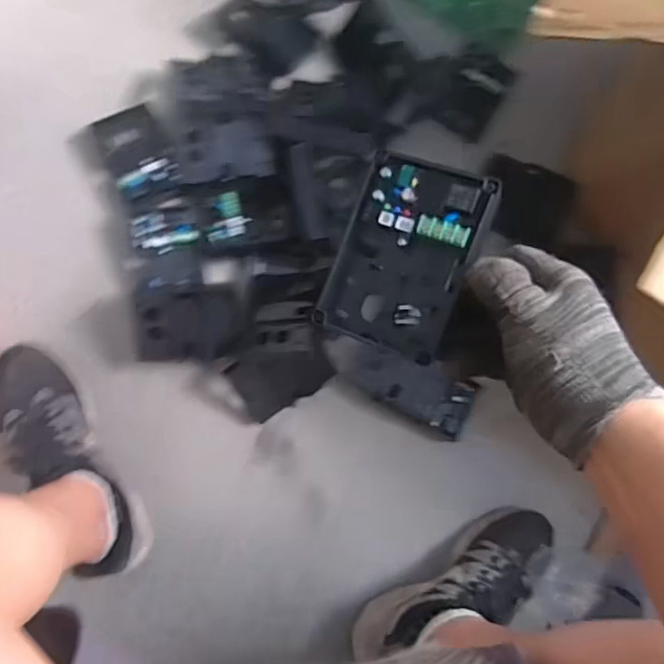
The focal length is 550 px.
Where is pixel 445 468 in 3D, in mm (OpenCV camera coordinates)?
(148, 180, 718)

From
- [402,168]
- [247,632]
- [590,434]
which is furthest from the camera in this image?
[247,632]

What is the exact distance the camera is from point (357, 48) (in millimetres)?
763

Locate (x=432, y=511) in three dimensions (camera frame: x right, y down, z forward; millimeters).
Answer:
(131, 236, 717)

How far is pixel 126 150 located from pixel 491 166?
0.492m

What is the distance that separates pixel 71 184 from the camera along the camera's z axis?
28.72 inches

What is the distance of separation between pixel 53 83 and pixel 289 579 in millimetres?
704

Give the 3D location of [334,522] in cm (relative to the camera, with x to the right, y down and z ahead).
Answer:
(0.3, 24.7, 70.4)

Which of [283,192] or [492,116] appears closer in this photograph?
[283,192]

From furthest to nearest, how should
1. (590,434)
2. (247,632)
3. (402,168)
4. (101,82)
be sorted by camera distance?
(101,82)
(247,632)
(402,168)
(590,434)

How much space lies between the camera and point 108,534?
566mm

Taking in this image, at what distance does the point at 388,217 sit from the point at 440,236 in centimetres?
3.8

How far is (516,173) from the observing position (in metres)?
0.772

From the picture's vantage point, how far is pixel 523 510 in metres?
0.717

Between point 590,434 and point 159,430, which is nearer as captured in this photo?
point 590,434

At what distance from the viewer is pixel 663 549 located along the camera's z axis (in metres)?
0.281

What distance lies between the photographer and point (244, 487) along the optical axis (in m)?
0.696

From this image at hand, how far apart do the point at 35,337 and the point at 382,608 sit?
54.0 cm

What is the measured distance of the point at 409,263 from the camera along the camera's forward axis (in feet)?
1.227

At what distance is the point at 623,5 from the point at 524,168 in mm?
227

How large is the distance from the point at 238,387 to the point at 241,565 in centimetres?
22.4

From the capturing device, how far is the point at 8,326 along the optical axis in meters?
0.694

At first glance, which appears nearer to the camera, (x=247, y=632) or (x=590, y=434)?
(x=590, y=434)
